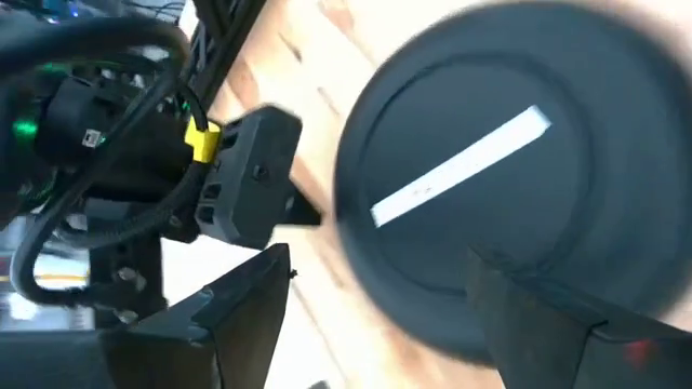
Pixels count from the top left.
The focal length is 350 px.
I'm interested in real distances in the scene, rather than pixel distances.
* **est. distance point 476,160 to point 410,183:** 0.042 m.
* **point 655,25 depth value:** 0.143 m.
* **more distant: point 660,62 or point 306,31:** Point 306,31.
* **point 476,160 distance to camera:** 0.187 m.
